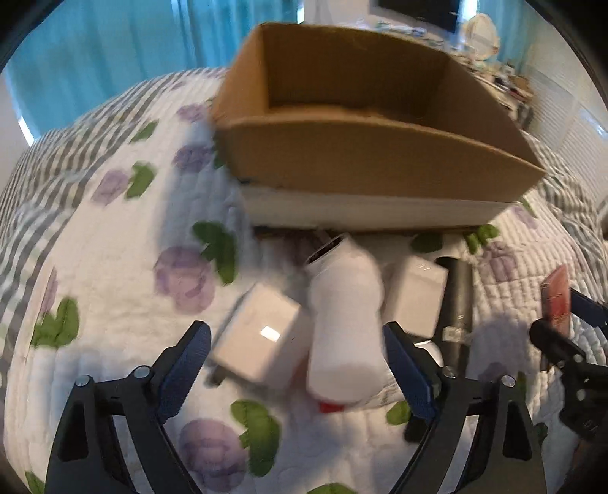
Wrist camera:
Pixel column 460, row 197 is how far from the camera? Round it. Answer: 11 cm
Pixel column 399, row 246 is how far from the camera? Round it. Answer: 18 cm
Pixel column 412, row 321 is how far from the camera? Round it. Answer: 14 cm
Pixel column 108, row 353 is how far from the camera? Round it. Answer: 9 cm
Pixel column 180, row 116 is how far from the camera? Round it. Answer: 22 cm
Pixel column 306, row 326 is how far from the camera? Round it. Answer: 13 cm
